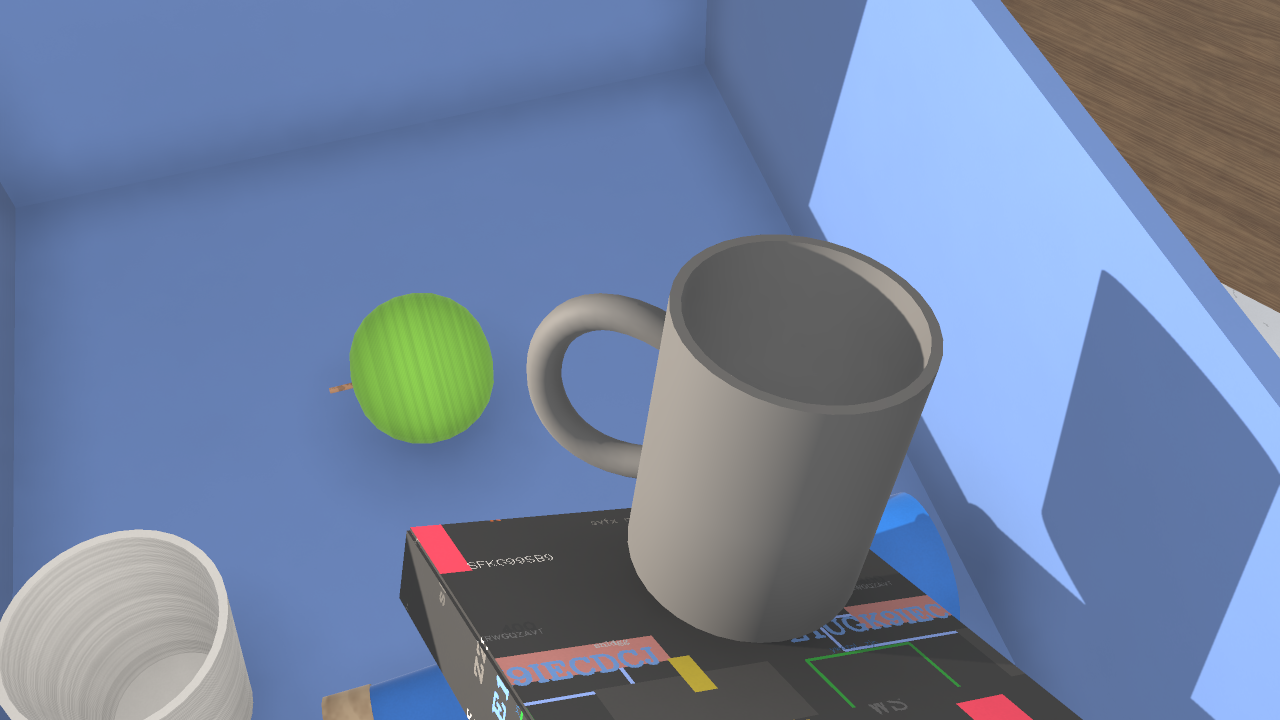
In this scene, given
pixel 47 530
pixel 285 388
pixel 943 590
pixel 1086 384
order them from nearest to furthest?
pixel 1086 384 < pixel 943 590 < pixel 47 530 < pixel 285 388

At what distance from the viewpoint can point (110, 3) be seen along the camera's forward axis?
1.872ft

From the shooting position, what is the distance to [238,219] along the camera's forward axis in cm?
63.6

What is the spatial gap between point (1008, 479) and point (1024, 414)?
35 mm

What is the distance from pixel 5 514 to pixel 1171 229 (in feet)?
1.536

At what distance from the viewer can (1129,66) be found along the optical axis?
188.1 centimetres

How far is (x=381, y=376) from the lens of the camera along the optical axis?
1.657 ft

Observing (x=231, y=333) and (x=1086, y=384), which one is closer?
(x=1086, y=384)

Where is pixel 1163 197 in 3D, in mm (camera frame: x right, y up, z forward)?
(733, 228, 1712)

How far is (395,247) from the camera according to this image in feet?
2.044

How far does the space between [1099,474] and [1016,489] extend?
0.202 feet

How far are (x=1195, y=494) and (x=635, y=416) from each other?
0.887 feet

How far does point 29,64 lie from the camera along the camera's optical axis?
58.2cm

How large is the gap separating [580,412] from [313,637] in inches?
5.98

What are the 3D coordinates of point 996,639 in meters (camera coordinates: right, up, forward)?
(0.143, -0.112, 0.491)

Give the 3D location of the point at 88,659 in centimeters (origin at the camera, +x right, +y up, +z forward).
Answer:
(-20.6, -11.2, 45.7)

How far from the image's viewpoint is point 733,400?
28.5 cm

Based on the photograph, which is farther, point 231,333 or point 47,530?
point 231,333

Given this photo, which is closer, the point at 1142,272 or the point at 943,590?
the point at 1142,272

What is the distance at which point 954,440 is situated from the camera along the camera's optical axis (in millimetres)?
489

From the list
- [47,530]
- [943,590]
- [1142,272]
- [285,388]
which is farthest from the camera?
[285,388]

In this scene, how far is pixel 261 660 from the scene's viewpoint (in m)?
0.489

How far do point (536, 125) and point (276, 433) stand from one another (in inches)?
9.06
